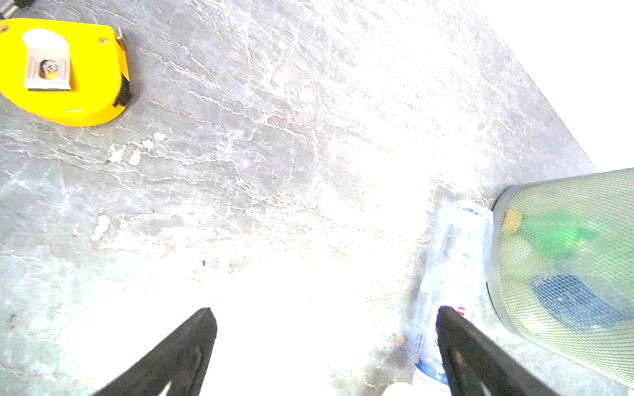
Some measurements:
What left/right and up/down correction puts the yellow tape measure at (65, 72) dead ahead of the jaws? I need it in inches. left: 5.7, then up: 3.5
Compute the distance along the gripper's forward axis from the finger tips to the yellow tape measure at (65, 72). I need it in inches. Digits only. 3.3
